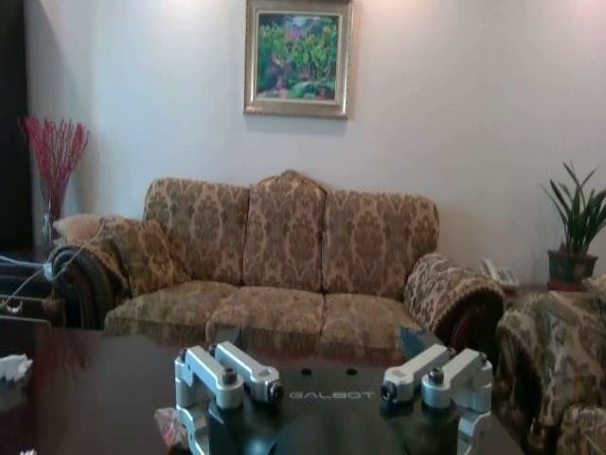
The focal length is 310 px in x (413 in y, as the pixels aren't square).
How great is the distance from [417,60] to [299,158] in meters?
0.996

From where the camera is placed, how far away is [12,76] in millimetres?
2318

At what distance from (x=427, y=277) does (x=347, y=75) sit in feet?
4.072

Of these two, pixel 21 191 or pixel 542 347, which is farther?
pixel 21 191

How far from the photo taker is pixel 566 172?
2155mm

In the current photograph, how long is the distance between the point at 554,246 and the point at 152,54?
3150 millimetres

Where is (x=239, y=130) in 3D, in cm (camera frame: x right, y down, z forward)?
(-51.7, -57.6, 233.9)

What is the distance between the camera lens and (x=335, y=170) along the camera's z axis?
2.292 meters

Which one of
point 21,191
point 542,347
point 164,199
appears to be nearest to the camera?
point 542,347

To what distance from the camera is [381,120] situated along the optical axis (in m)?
2.248

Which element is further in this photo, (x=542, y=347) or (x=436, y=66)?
(x=436, y=66)

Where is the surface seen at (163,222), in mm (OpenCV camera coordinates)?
(-975, -47, 2080)

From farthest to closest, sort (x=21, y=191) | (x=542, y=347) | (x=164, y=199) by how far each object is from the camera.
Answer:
(x=21, y=191)
(x=164, y=199)
(x=542, y=347)

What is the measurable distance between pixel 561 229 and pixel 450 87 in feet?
3.567

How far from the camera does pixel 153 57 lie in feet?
7.741

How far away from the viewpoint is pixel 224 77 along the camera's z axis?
232.9 cm

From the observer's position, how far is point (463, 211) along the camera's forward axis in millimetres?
2217

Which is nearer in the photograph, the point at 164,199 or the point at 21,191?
the point at 164,199

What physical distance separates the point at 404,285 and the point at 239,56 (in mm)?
1718

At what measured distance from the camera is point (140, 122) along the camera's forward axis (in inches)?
94.04

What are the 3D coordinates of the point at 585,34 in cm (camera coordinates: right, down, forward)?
(190.8, -100.9, 211.6)

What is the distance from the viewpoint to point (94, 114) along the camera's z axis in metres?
2.414

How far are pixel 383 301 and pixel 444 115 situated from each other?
115.6cm
